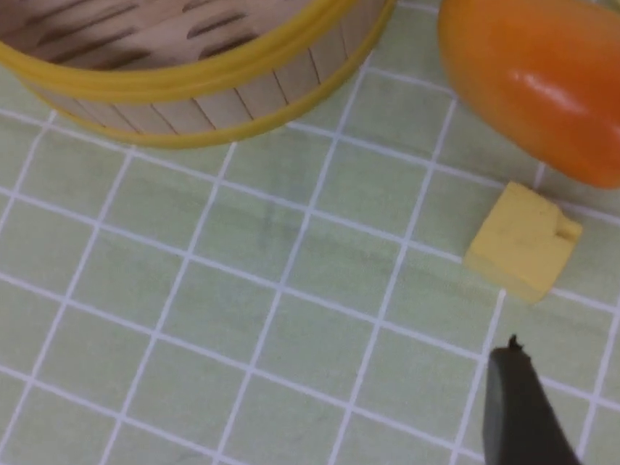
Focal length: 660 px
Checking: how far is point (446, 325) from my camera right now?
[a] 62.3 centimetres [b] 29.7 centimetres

b

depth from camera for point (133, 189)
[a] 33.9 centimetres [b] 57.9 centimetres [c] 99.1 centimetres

a

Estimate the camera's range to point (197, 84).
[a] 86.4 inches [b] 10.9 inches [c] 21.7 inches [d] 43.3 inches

b

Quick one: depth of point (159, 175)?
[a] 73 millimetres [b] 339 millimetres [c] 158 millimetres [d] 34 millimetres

b

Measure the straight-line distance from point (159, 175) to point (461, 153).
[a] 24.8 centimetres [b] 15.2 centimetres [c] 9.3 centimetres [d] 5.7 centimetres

b

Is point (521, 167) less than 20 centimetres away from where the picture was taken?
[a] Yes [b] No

b

